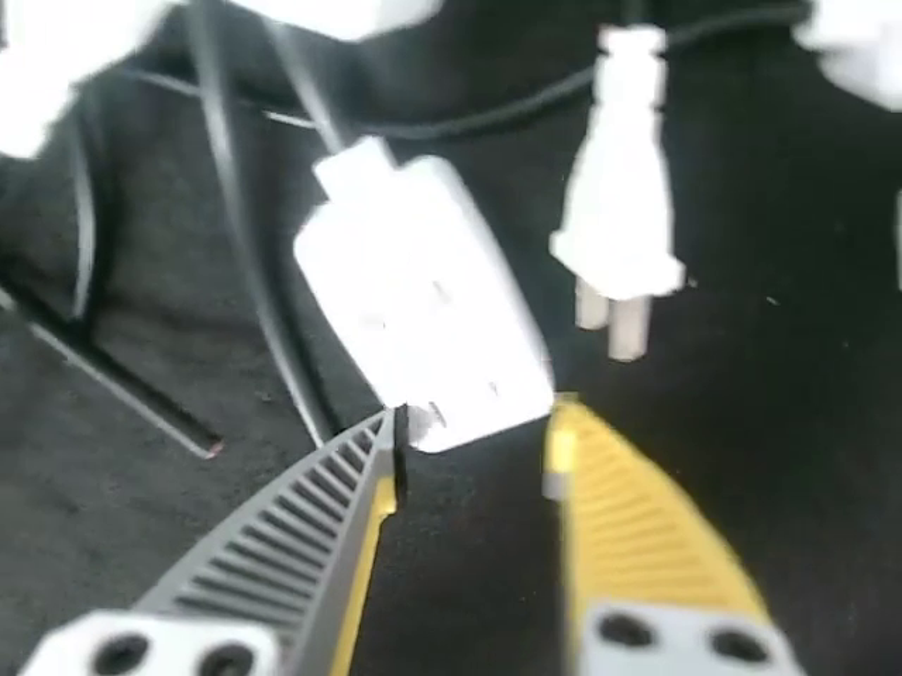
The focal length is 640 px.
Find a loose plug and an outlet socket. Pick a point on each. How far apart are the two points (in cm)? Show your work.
Loose plug: pixel (622, 211), depth ≈ 10.3 cm
Outlet socket: pixel (423, 303), depth ≈ 11.5 cm
Gap in the image plane ≈ 3.5 cm
Depth gap = 11.5 - 10.3 = 1.2 cm
Total distance = √(gap in the image plane² + depth gap²) = √(3.5² + 1.2²) = 3.7 cm
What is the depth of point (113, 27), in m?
0.095
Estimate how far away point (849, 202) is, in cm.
11.8
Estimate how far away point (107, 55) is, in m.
0.097
